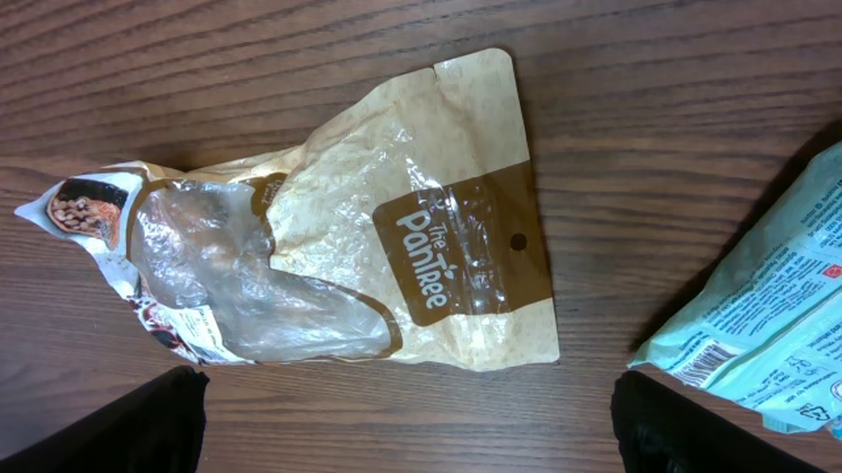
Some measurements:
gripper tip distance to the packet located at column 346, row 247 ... 0.090 m
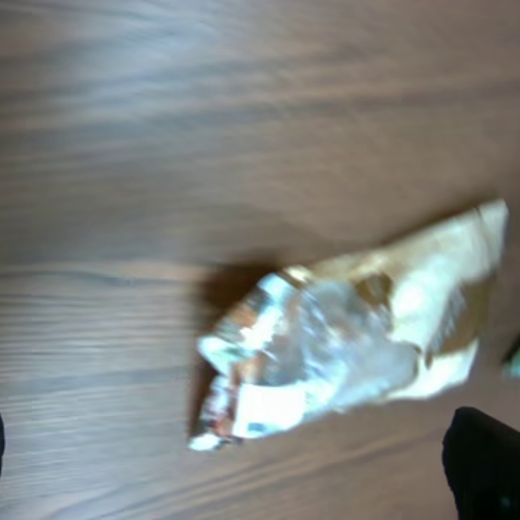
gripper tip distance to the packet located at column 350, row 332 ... 0.203 m
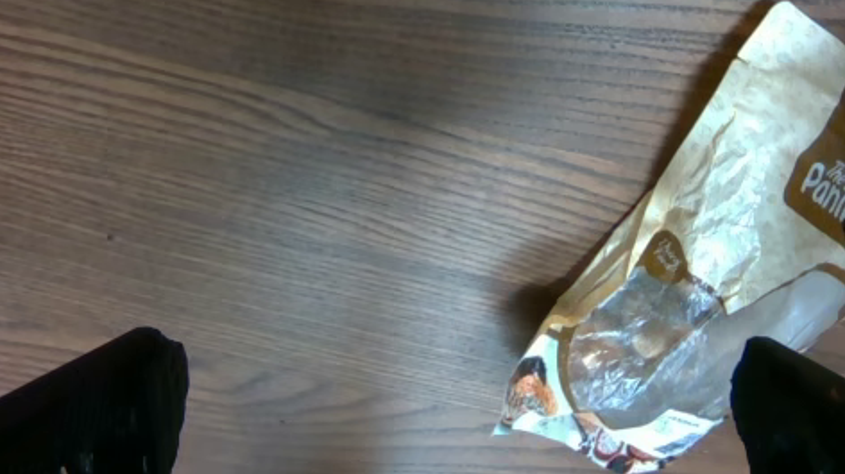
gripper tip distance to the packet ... 0.221 m
